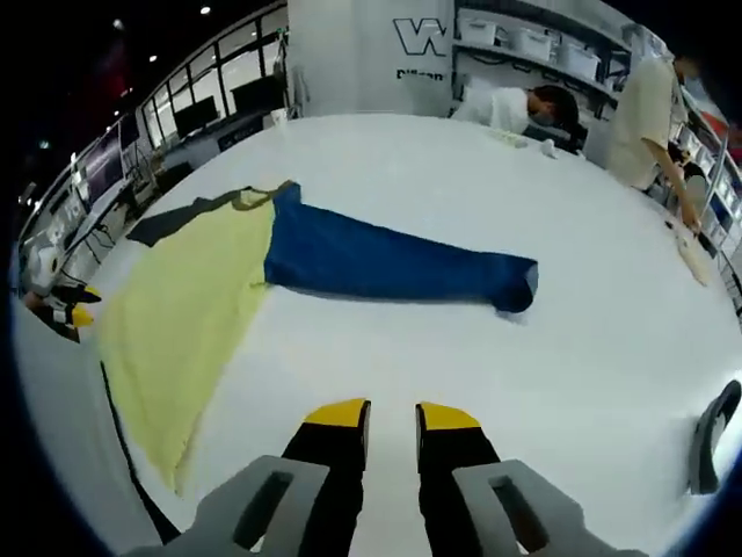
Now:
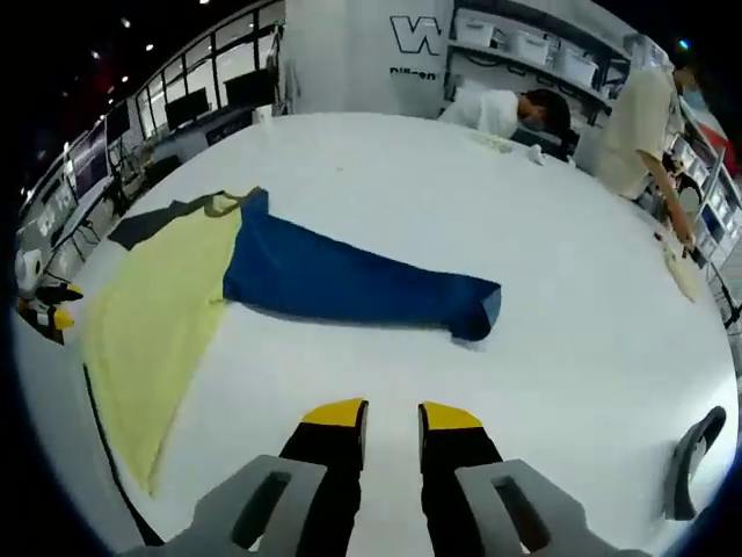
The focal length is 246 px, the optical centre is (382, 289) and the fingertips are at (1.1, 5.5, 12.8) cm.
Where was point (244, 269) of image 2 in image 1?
[284, 254]
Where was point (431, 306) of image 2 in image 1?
[473, 283]
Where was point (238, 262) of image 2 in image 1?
[277, 248]
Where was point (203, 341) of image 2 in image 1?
[244, 323]
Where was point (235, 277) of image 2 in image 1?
[276, 262]
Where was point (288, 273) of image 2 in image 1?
[332, 255]
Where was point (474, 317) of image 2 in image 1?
[516, 289]
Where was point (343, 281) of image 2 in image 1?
[389, 260]
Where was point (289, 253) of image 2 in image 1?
[331, 237]
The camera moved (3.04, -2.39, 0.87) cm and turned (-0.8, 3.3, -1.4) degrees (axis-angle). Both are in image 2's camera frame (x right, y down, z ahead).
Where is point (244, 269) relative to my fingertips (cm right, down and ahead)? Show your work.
Same point in image 1: (284, 254)
Lens distortion: too large to triangulate
Estimated depth ≈ 24.4 cm
Right of the camera ≈ -15.5 cm
Down from the camera ≈ -2.2 cm
From the fingertips = (right, down, depth) − fingertips = (-15.5, -2.2, 24.4) − (1.1, 5.5, 12.8) = (-16.6, -7.7, 11.6) cm
Would the fingertips close on that exact spot? no
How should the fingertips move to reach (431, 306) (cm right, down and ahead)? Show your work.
Same point in image 1: (473, 283)
Lens distortion: too large to triangulate
Estimated depth ≈ 22.2 cm
Right of the camera = (x − centre x) × depth / focal length = (431 − 382) × 22.2 / 246 = 4.4 cm
Down from the camera = (y − centre y) × depth / focal length = (306 − 289) × 22.2 / 246 = 1.5 cm
From the fingertips = (right, down, depth) − fingertips = (4.4, 1.5, 22.2) − (1.1, 5.5, 12.8) = (3.3, -4.0, 9.4) cm
Would the fingertips close on that exact spot? no
